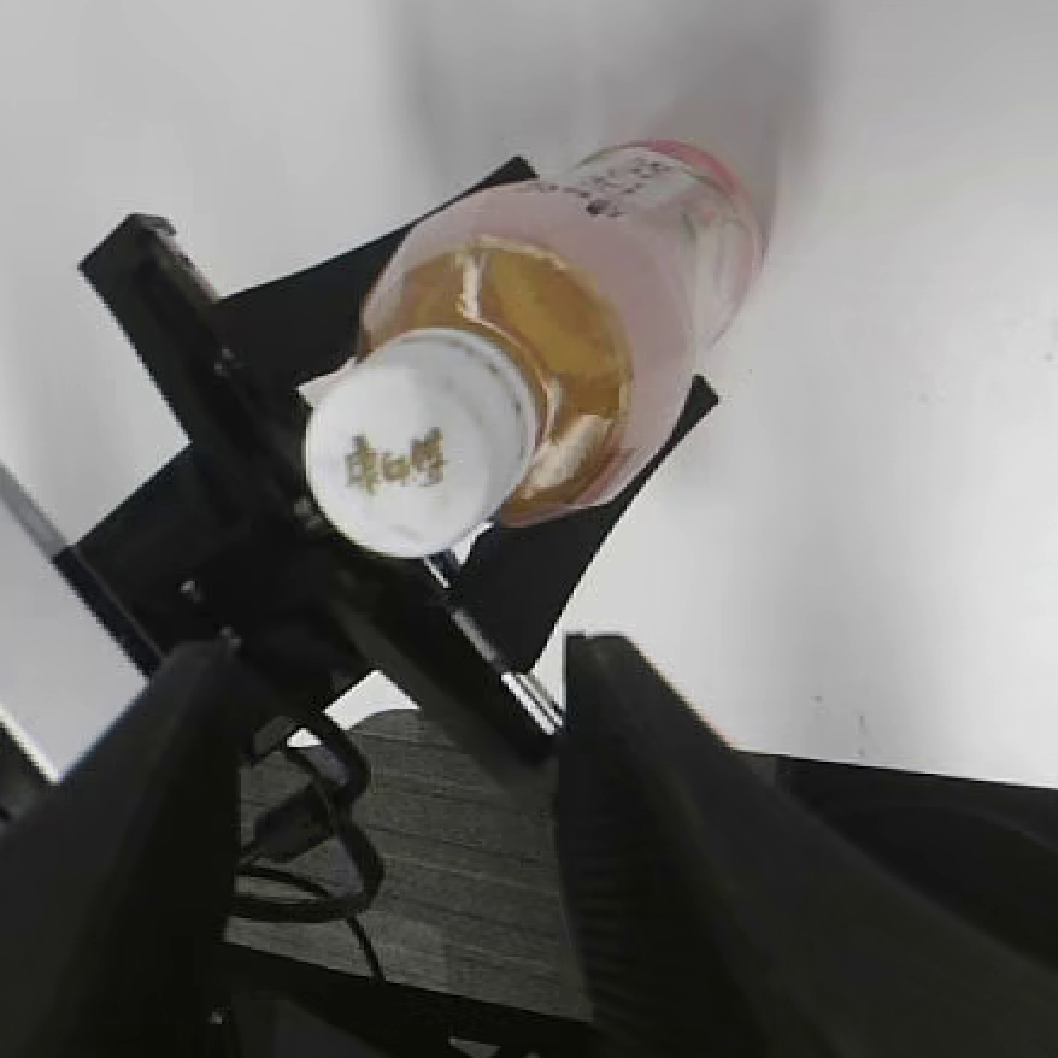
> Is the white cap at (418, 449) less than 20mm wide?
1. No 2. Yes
1
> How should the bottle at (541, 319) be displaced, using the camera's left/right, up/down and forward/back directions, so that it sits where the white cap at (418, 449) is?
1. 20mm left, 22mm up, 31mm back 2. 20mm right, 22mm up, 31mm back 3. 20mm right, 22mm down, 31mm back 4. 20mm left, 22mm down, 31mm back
4
